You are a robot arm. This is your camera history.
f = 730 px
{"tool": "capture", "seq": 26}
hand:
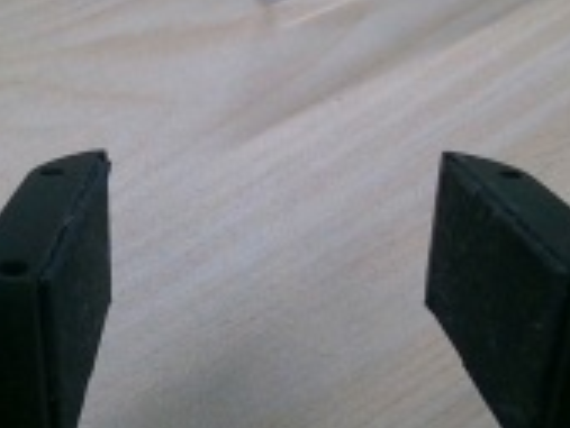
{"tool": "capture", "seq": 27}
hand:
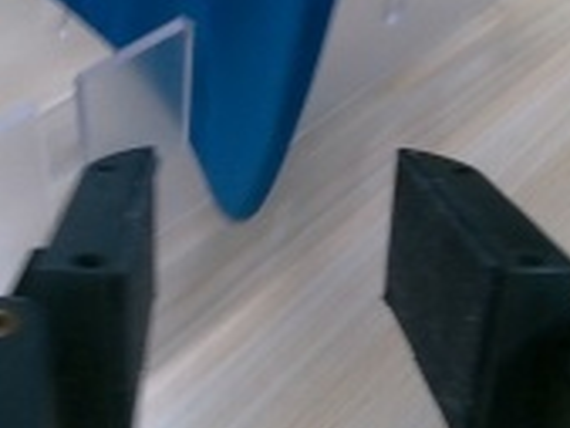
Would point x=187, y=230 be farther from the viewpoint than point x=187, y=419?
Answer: yes
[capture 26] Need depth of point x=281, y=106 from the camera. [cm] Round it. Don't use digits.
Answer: seventeen centimetres
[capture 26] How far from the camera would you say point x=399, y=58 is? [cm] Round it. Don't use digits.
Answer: eighteen centimetres
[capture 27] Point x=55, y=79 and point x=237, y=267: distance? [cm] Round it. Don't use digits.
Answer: nine centimetres
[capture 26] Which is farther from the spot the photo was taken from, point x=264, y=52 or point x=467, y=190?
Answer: point x=264, y=52
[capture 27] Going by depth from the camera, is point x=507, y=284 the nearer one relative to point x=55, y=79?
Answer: yes
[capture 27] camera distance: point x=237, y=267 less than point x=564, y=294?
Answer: no
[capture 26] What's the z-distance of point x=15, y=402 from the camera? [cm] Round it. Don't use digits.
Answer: eight centimetres
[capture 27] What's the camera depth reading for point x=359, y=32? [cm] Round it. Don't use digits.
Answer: twenty-two centimetres
